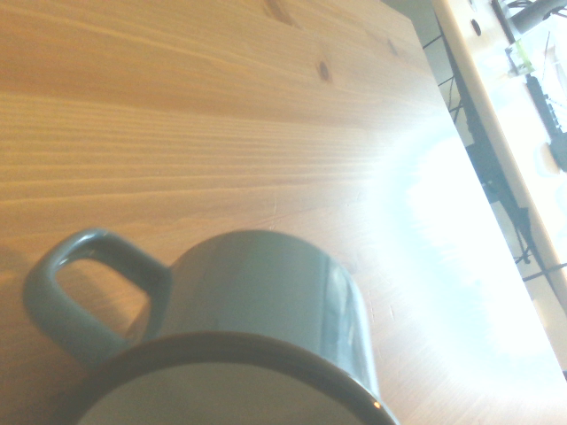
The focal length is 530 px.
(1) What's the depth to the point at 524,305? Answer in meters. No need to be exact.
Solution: Roughly 0.62m
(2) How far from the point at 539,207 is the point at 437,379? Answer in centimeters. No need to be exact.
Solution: Roughly 66cm
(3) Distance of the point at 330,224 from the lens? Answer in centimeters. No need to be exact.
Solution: Roughly 35cm
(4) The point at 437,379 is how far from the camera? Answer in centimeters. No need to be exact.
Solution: Roughly 38cm
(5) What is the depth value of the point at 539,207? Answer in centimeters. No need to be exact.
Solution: Roughly 93cm
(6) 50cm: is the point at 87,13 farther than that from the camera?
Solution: No
